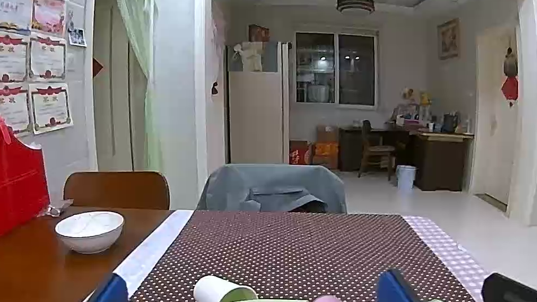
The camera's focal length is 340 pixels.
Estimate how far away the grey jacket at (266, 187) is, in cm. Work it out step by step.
Physical size ≈ 50.1 cm
Edge pixels: (204, 187), (345, 189)
Size in pixels = √((345 − 204)² + (189 − 187)²) = 141 px
Depth = focal length × physical size ÷ size in pixels = 340 × 50.1 ÷ 141 = 120.8 cm
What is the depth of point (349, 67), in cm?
489.7
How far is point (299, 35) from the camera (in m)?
4.87
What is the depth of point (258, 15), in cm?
469.3
